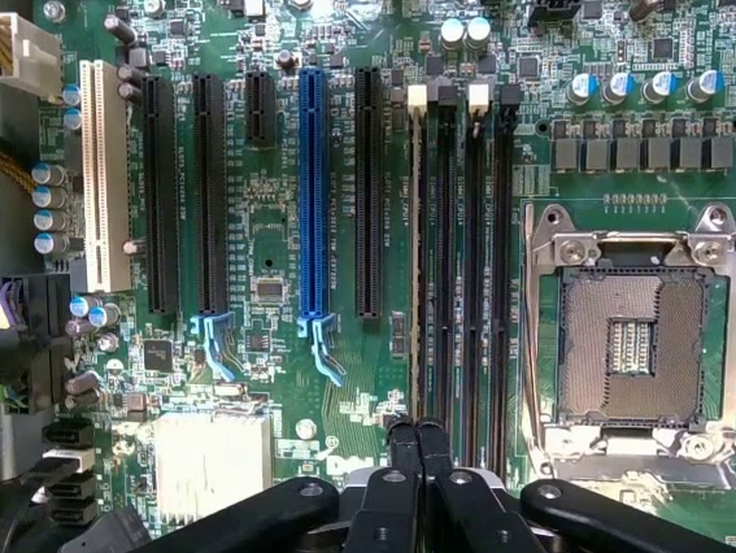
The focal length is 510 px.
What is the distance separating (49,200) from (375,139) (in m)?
0.129

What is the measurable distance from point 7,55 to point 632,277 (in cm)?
23.5

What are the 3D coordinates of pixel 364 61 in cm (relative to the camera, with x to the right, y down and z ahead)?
(-0.1, -8.0, 19.2)

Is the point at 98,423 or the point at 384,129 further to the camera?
the point at 98,423

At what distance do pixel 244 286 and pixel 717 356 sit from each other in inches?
7.02

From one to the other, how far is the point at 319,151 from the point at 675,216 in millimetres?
130

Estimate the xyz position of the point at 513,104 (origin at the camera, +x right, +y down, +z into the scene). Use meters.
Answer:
(0.048, -0.057, 0.168)

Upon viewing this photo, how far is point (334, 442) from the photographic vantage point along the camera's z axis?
0.201 meters

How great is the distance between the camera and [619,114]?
18.2cm

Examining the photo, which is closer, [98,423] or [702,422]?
[702,422]

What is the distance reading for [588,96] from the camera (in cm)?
17.6

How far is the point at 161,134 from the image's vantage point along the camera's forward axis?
197mm

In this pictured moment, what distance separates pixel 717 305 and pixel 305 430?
16.0 cm

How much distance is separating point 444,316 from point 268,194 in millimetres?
82

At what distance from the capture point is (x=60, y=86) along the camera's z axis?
204 mm

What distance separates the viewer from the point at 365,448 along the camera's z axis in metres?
0.200

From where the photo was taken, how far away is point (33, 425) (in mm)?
211

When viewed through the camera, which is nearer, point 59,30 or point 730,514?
point 730,514

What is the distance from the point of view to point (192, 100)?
20.0 cm

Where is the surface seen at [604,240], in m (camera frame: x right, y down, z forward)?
(0.085, -0.013, 0.184)

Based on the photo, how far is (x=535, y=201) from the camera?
18.7cm
